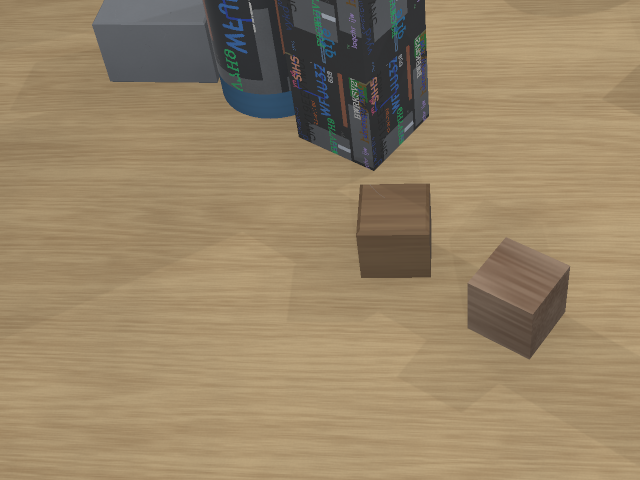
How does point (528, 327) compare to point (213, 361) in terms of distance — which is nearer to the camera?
point (528, 327)

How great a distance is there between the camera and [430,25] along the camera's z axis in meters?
0.531

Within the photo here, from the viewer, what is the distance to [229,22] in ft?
1.502

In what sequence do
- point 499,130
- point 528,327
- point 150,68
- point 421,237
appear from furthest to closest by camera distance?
point 150,68
point 499,130
point 421,237
point 528,327

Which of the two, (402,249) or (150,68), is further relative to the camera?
(150,68)

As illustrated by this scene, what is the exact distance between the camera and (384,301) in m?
0.410

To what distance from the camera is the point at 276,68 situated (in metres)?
0.472

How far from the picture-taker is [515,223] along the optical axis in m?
0.431

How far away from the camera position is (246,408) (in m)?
0.382

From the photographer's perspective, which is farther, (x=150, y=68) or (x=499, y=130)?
(x=150, y=68)

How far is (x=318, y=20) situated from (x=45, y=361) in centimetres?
17.5

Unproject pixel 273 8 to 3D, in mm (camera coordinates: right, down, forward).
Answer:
(-20, -101, 449)

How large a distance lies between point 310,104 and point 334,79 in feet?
0.086

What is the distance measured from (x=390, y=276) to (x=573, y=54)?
0.167 m

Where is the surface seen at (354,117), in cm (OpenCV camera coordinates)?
(1.5, -5.3, 44.4)

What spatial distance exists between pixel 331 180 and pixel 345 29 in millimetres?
76

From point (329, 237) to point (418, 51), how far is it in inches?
3.57

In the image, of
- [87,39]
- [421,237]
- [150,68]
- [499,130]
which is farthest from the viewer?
[87,39]

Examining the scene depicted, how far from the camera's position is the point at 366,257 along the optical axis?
40.8 cm

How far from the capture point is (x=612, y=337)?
1.269 feet

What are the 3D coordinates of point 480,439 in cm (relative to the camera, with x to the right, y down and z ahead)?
(5.7, 7.0, 36.3)

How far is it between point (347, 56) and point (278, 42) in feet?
0.174

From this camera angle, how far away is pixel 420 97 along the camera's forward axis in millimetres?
467
